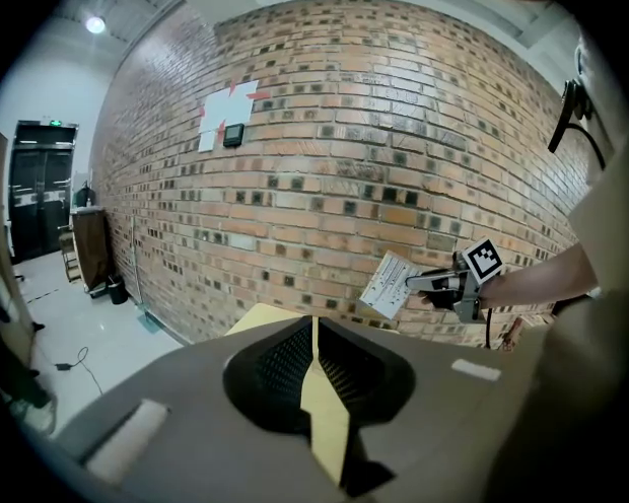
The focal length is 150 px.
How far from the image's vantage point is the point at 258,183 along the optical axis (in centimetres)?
50.6

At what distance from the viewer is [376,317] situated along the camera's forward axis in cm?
55.0

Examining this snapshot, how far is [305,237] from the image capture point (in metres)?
0.525

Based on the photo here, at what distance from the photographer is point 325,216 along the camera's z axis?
0.494 m

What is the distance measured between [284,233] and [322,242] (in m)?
0.138

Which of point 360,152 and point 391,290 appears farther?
point 360,152

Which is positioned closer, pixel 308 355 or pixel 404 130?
pixel 308 355

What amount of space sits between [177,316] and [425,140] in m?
1.683

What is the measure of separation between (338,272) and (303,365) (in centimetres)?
44.8

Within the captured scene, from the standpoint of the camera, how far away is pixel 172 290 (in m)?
0.776

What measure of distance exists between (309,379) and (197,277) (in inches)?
28.64

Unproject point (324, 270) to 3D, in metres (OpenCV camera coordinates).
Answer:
(0.035, 0.067, 0.542)

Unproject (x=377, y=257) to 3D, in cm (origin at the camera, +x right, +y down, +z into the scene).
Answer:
(21.4, 2.0, 49.5)

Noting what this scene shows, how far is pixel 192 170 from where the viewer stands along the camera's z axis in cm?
54.3

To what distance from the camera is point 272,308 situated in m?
0.607

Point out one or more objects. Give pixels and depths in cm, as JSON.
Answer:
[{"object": "card", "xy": [390, 286], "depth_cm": 32.2}]

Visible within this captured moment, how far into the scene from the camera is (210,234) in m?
0.601

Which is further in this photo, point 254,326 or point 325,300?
point 325,300
